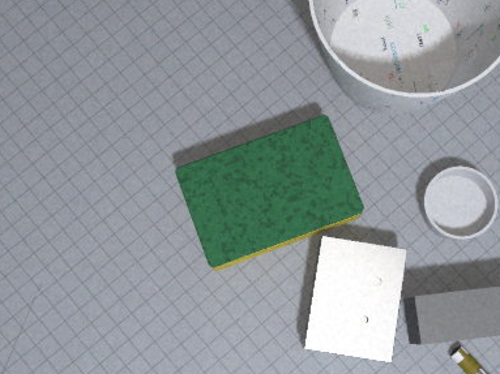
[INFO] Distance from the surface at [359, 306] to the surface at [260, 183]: 99 mm
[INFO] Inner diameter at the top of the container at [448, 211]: 44 mm
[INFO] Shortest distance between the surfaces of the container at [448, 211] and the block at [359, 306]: 25 mm
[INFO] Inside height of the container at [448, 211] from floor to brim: 15 mm
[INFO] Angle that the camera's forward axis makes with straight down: 11 degrees
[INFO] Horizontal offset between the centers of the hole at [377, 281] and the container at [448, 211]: 77 mm
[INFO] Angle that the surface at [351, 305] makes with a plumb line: 90 degrees
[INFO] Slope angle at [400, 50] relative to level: 0 degrees
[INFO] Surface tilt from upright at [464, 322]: 90 degrees
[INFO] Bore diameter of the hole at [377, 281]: 6 mm
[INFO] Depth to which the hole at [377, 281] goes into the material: 4 mm
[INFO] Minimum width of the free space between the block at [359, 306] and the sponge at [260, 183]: 5 mm
